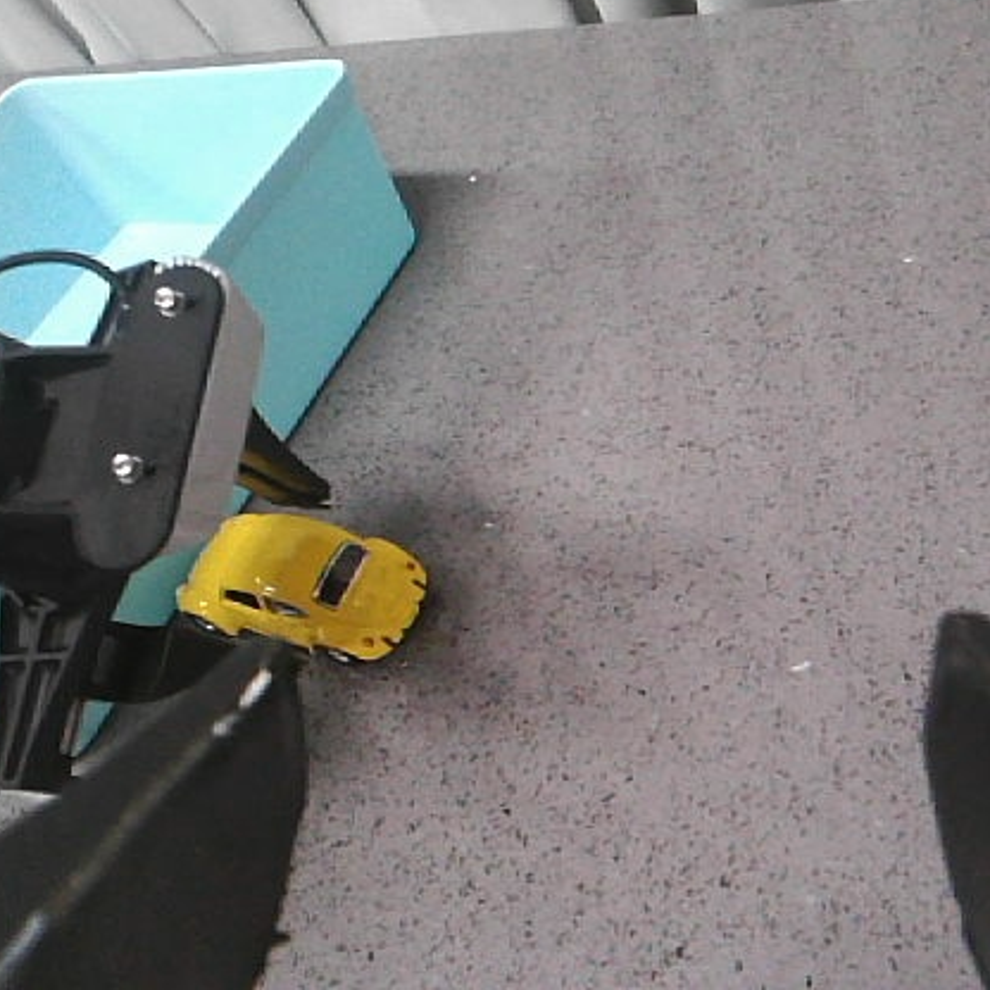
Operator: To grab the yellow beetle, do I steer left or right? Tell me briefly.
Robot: The yellow beetle? left.
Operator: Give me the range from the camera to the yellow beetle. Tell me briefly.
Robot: Depth: 0.428 m.
